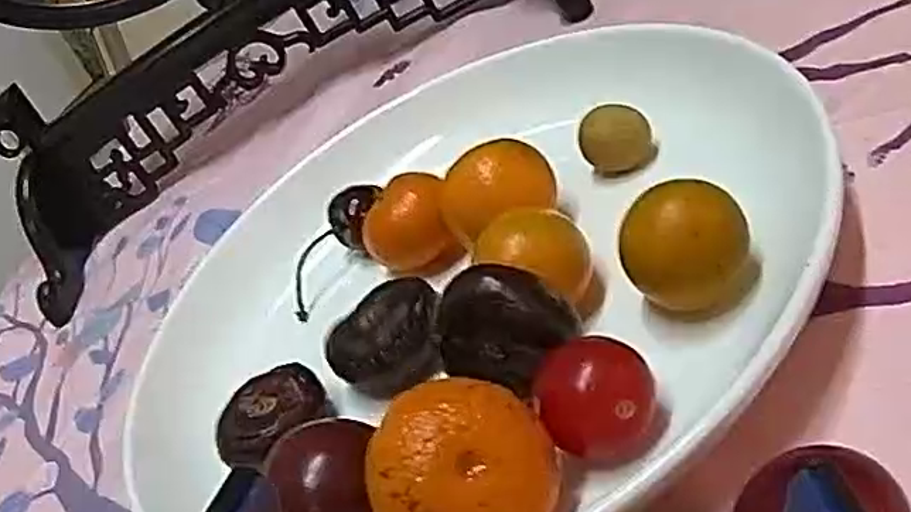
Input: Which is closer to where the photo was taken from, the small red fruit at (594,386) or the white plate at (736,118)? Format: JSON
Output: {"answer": "small red fruit"}
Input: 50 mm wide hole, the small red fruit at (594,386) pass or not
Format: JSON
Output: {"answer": true}
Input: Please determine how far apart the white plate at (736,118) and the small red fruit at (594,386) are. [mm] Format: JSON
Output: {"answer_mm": 123}
